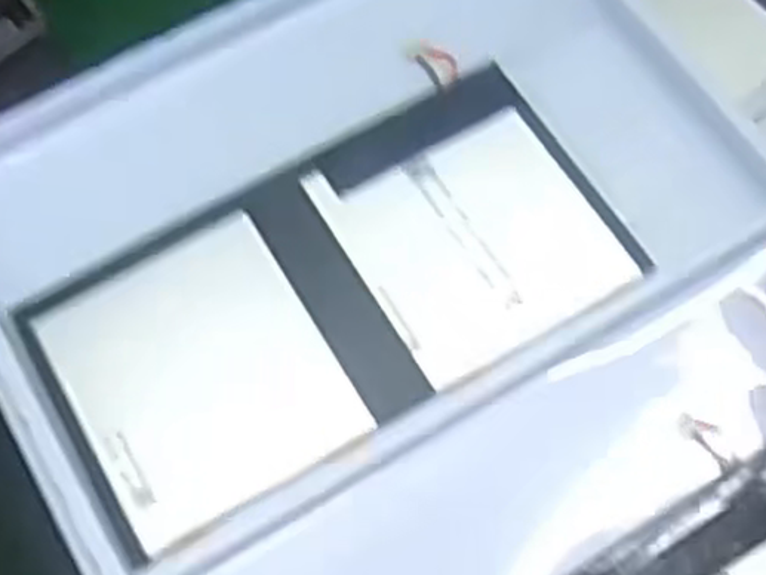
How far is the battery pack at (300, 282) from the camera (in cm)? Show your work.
Edge pixels: (77, 440), (570, 157)
Physical size ≈ 17.3 cm
Apparent size = √((570 - 77)² + (440 - 157)²) = 568 px
Focal length ≈ 1090 px
Depth = focal length · physical size / apparent size = 1090 · 17.3 / 568 = 33.2 cm
